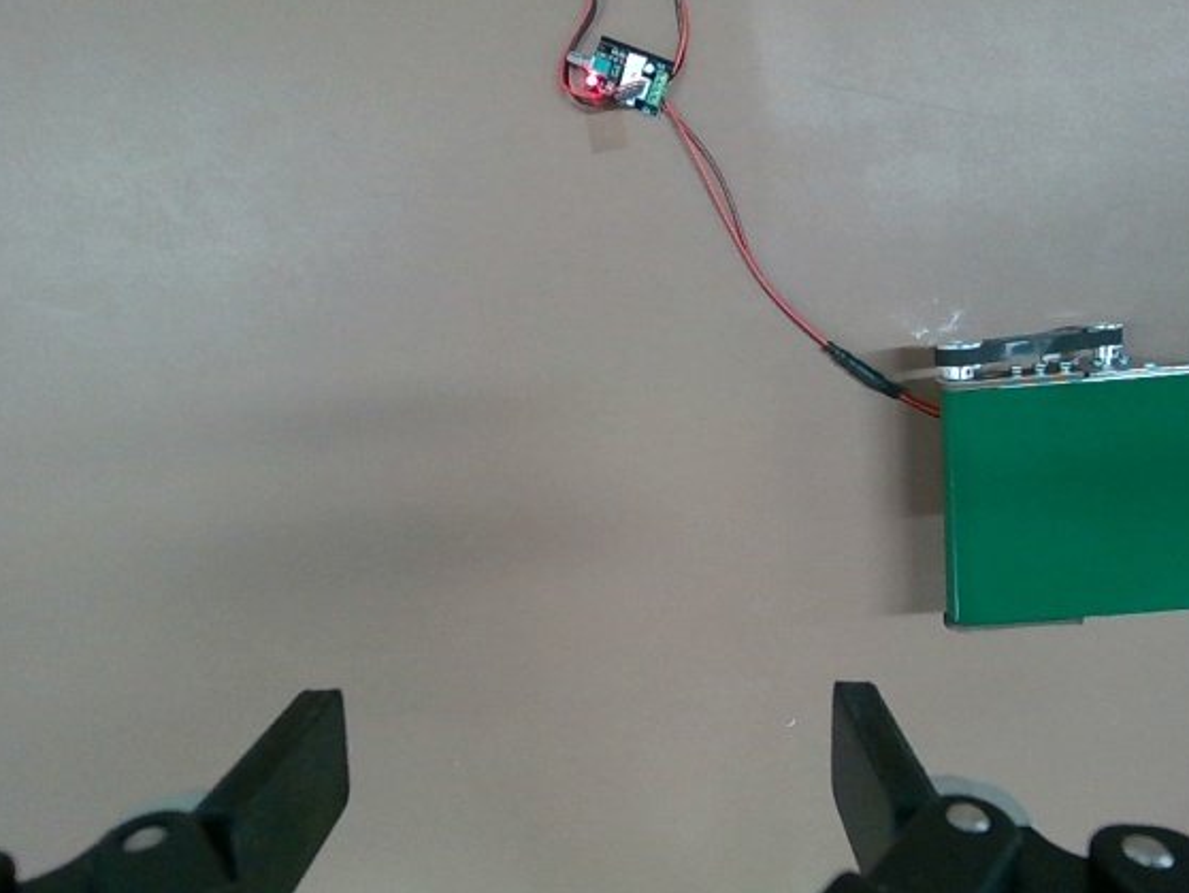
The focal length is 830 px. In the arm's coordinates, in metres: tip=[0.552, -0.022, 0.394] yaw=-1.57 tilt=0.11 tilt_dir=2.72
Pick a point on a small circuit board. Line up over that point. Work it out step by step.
Small circuit board: pixel (631, 75)
Where the gripper would land: (657, 374)
Offset right in the image ≈ -0.013 m
Offset up in the image ≈ 0.191 m
Image right, in the arm's axes = (cos(yaw), sin(yaw)) = (cos(-1.57), sin(-1.57)) = (0.001, -1.000)
Image up, in the arm's axes = (-sin(yaw), cos(yaw)) = (1.000, 0.001)
Move = offset right × image right + offset up × image up = -0.013 × (0.001, -1.000) + 0.191 × (1.000, 0.001) = (0.191, 0.013) m
Target = tip + move = (0.552, -0.022) + (0.191, 0.013) = (0.743, -0.009) m
Distance to move = √(0.191² + 0.013²) = 0.191 m
Lined up to begin with (within 0.02 m)? 0.191 ≥ 0.02, so no
